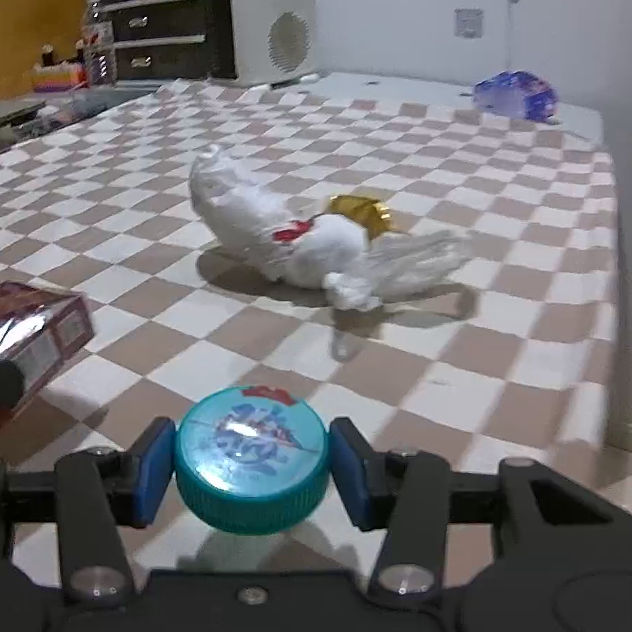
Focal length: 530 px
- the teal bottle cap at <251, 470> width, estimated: 37 millimetres.
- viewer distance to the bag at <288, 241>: 304 millimetres.
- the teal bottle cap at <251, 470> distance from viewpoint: 118 millimetres.
